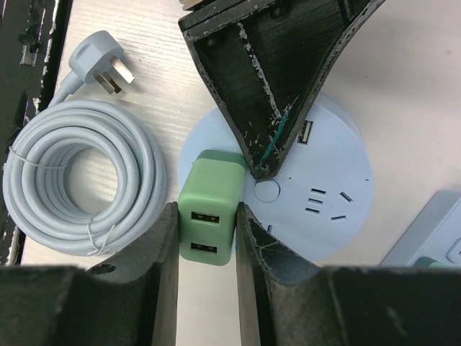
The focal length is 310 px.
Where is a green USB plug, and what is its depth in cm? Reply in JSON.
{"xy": [212, 191], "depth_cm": 13.4}
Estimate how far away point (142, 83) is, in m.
0.23
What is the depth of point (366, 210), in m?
0.16
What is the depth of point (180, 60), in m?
0.23
